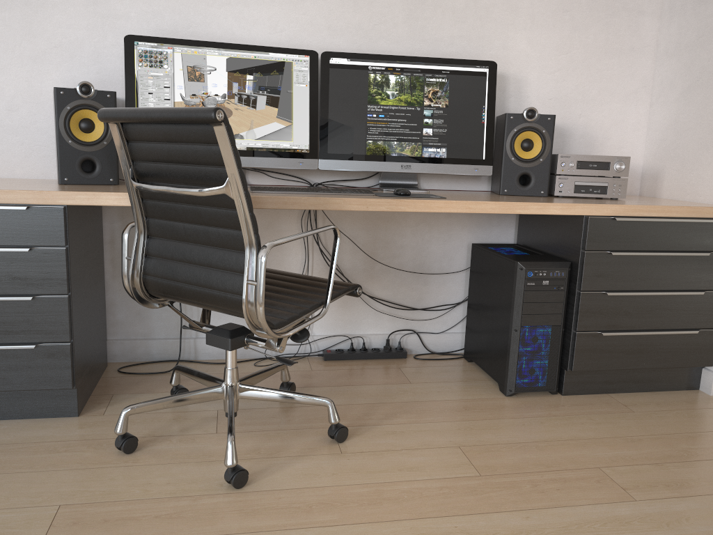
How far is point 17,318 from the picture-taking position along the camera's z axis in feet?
6.29

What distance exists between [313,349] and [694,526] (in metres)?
1.60

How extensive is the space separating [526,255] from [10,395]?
189 cm

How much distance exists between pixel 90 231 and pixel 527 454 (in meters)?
1.67

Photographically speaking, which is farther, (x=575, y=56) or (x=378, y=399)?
(x=575, y=56)

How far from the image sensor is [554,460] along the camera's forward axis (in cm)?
188

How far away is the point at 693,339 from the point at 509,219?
894 millimetres

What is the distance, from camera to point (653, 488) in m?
1.74

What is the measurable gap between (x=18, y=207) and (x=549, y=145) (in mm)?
1919

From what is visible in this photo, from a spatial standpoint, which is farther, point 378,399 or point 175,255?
point 378,399

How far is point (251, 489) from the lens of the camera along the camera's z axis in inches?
65.3

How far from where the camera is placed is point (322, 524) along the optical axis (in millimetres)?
1516

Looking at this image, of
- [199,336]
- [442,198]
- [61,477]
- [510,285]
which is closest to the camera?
[61,477]

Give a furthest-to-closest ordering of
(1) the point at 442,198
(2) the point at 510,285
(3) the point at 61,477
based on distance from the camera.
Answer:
(2) the point at 510,285, (1) the point at 442,198, (3) the point at 61,477

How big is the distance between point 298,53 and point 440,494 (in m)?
1.68

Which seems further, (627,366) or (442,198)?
(627,366)

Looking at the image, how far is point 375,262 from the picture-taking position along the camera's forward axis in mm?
2728

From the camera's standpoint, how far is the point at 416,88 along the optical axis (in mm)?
2477

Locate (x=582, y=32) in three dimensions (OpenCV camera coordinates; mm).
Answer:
(993, -1033, 2713)

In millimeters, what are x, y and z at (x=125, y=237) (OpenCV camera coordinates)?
(-699, -92, 1869)

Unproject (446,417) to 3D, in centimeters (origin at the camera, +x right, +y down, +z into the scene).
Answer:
(32, 52, 216)

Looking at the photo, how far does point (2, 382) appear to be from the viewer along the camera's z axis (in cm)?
194

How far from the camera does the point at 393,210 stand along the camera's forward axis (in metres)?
2.09
